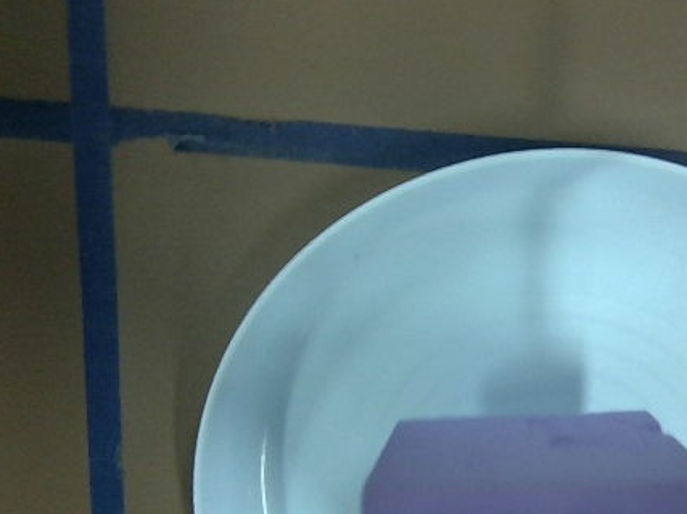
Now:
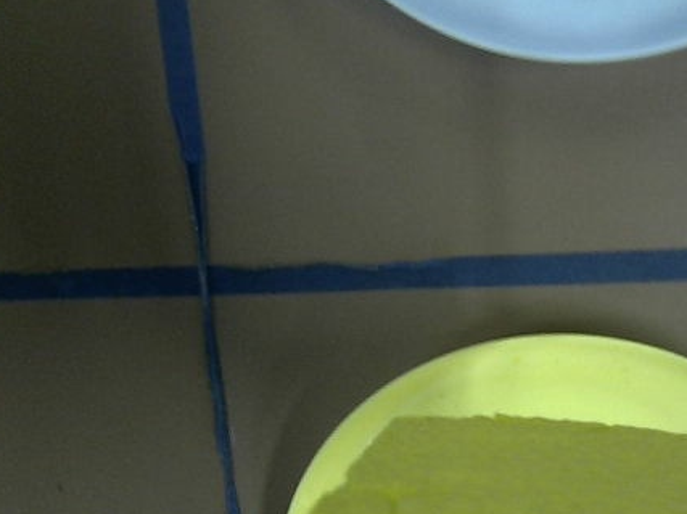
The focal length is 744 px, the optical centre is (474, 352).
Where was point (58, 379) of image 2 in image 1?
out of view
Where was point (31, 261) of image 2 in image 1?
out of view
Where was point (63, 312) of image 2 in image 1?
out of view
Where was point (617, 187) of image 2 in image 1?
out of view
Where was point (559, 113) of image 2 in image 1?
out of view
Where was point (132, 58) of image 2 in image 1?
out of view
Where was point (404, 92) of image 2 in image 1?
out of view
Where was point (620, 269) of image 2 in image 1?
out of view
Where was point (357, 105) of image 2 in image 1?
out of view
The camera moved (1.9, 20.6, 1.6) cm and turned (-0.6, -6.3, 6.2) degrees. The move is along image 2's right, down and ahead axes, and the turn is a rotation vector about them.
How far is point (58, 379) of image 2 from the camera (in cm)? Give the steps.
In image 1: out of view, so can't triangulate
Estimated depth ≈ 26.1 cm
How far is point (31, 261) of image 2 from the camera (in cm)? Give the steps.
In image 1: out of view, so can't triangulate
Estimated depth ≈ 25.5 cm
